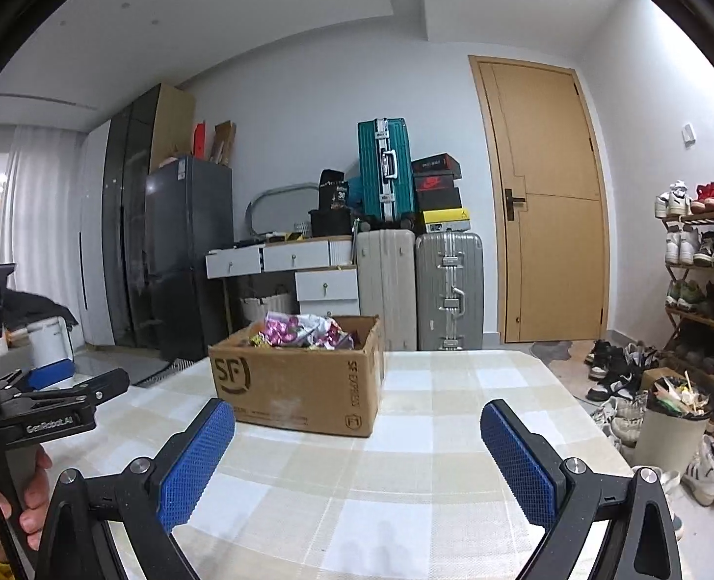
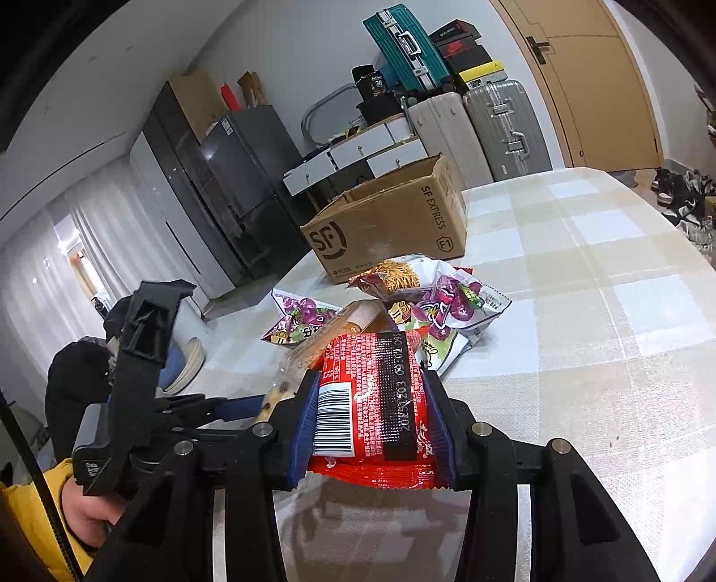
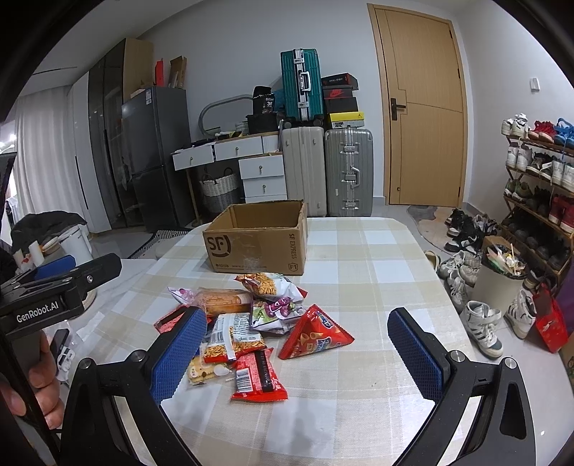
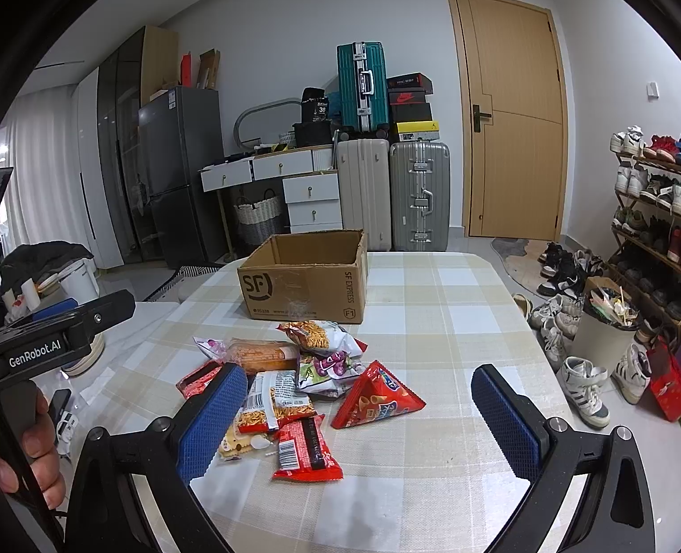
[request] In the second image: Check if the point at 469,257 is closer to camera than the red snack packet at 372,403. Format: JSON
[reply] {"estimate": false}
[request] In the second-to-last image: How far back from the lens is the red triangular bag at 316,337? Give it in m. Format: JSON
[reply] {"estimate_m": 0.28}
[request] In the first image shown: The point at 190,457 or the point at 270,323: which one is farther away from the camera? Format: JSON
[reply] {"estimate": "point at 270,323"}
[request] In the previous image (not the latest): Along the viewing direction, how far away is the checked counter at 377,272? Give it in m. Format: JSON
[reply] {"estimate_m": 0.44}
